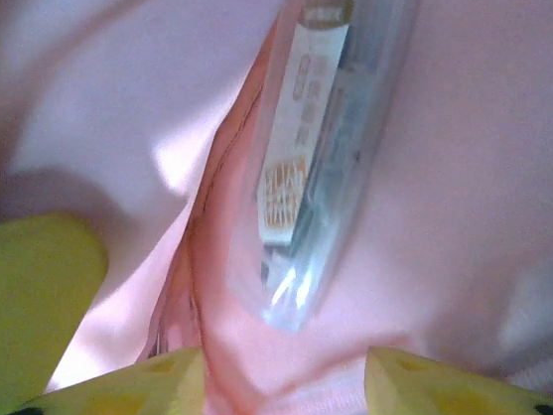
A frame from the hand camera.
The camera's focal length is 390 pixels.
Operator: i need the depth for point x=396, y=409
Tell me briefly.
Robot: That's 6.8 centimeters.
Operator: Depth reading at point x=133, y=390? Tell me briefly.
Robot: About 7.0 centimeters from the camera.
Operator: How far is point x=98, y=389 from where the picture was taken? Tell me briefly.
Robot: The camera is 7.0 centimeters from point x=98, y=389.
